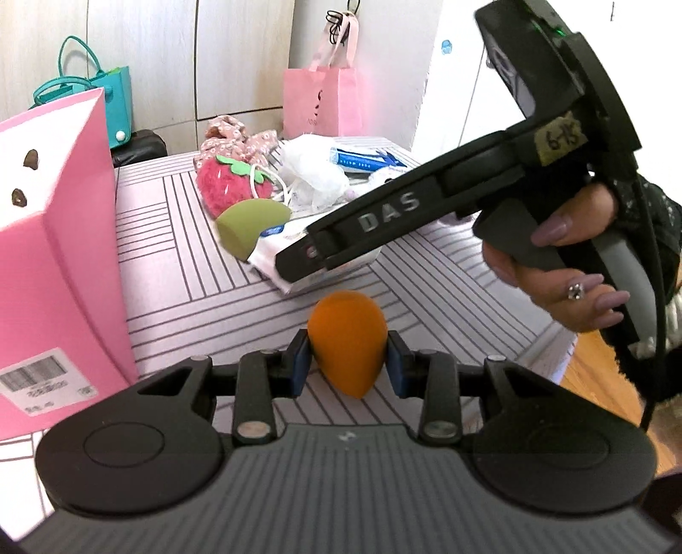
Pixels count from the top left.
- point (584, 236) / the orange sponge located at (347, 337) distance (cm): 10.5
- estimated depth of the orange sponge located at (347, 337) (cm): 13.4
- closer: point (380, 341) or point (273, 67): point (380, 341)
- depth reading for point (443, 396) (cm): 7.2
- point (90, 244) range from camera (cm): 11.9
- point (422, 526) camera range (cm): 3.5
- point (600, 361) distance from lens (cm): 99.0
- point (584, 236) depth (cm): 9.2
